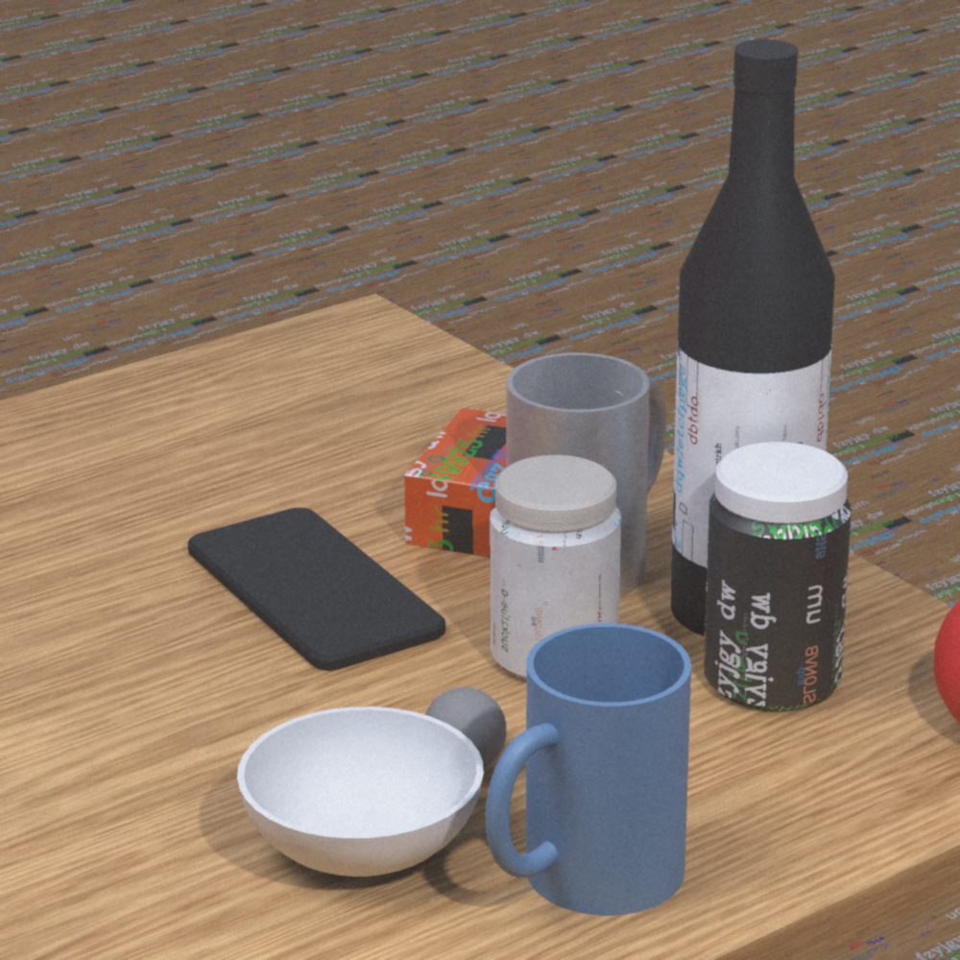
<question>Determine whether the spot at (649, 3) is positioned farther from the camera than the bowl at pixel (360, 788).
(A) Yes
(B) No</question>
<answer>(A)</answer>
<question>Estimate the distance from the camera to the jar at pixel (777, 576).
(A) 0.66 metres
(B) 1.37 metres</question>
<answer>(B)</answer>
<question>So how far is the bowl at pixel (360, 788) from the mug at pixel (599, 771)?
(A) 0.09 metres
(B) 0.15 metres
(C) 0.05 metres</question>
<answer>(B)</answer>
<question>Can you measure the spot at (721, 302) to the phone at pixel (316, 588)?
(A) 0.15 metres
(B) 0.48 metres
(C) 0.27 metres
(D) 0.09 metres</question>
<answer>(C)</answer>
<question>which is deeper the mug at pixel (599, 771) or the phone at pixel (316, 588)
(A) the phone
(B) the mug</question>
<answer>(A)</answer>
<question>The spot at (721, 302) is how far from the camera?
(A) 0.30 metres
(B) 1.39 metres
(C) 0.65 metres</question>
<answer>(B)</answer>
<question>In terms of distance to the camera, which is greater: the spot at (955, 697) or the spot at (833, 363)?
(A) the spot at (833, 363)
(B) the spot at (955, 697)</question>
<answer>(A)</answer>
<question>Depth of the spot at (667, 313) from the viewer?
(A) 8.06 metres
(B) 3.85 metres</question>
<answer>(B)</answer>
